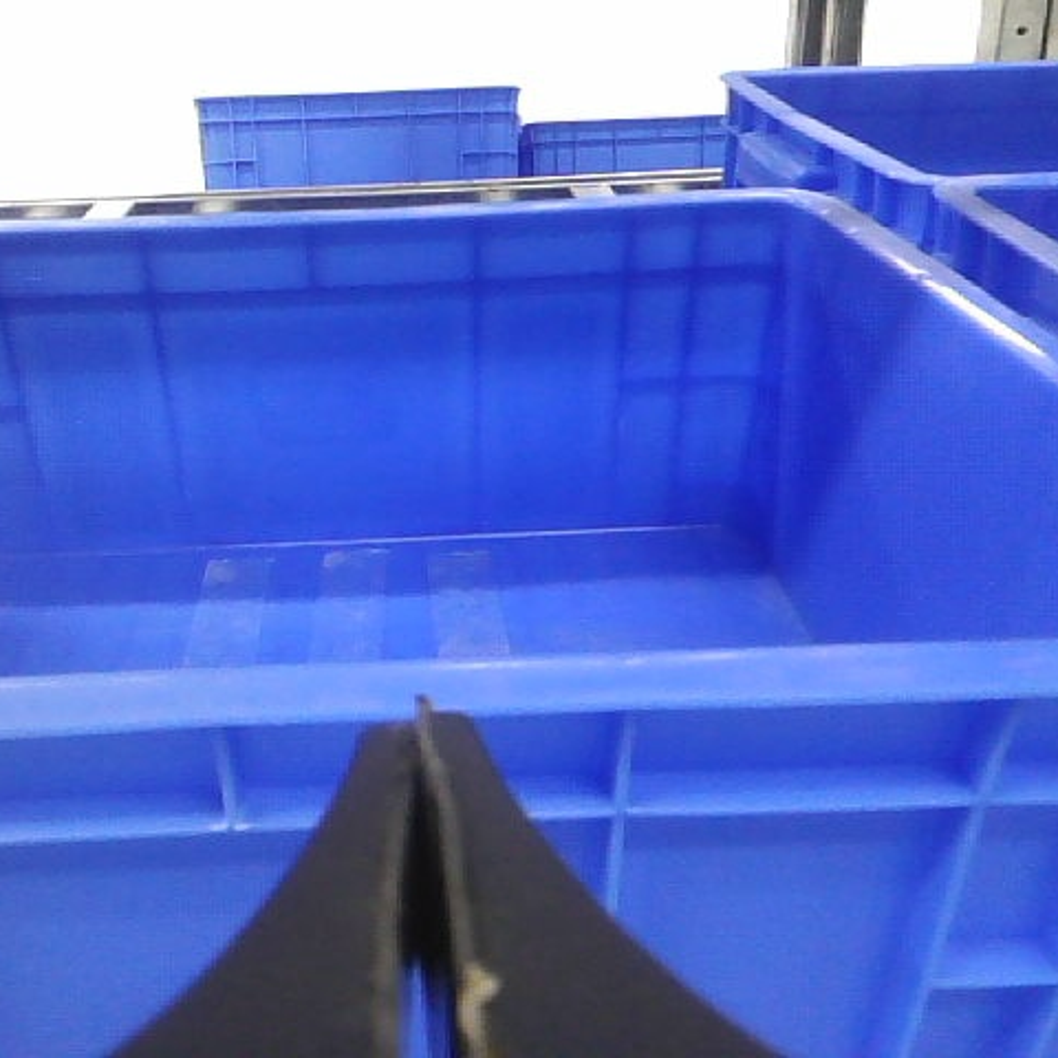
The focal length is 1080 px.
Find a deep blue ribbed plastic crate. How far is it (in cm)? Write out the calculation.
Position in the image: (435, 133)
Opposite edges: (200, 144), (518, 132)
Apparent span = sqrt((518 - 200)^2 + (144 - 132)^2) = 318 px
True span ≈ 35.4 cm
Distance from the camera = focal length * true span / apparent span = 1080 * 35.4 / 318 = 120.2 cm
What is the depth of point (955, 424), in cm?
31.7
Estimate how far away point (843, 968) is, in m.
0.211
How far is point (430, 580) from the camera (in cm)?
47.1
